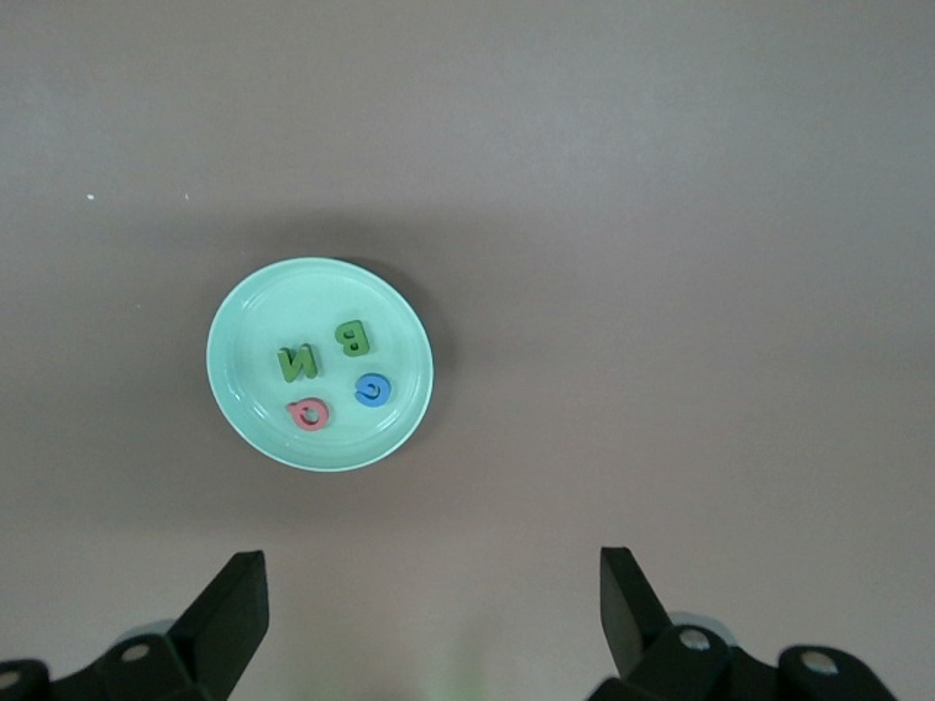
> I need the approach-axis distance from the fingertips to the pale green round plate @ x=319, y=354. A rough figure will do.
approximately 35 cm
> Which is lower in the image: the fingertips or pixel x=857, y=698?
pixel x=857, y=698
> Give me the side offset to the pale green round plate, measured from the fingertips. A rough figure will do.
left 12 cm
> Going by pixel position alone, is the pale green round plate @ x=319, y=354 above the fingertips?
yes
